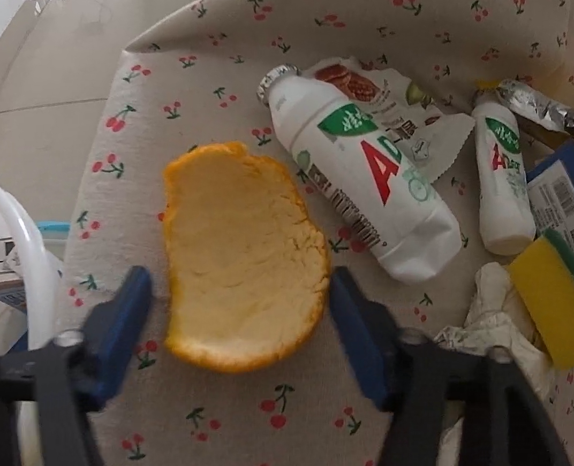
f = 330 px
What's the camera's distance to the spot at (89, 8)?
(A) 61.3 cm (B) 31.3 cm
A
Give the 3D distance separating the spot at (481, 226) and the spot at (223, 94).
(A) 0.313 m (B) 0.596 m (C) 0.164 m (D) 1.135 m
C
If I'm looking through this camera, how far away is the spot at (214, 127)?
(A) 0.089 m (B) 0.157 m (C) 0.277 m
B
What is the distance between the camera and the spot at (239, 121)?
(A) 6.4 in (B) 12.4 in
A
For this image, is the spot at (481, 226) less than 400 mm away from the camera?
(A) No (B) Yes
B
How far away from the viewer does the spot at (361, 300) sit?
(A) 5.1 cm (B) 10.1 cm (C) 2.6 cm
B
